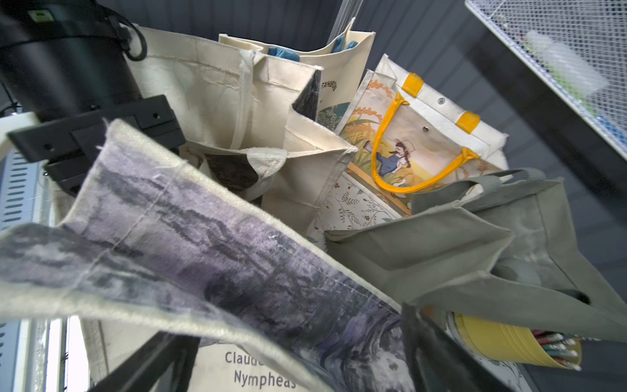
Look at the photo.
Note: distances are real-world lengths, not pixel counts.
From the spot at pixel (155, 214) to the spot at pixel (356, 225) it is 47.0 cm.
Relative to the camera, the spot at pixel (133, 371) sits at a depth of 6.2 cm.
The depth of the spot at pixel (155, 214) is 9.9 cm.
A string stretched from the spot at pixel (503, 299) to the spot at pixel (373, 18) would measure 80.5 cm.
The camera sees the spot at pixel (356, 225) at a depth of 52.3 cm.
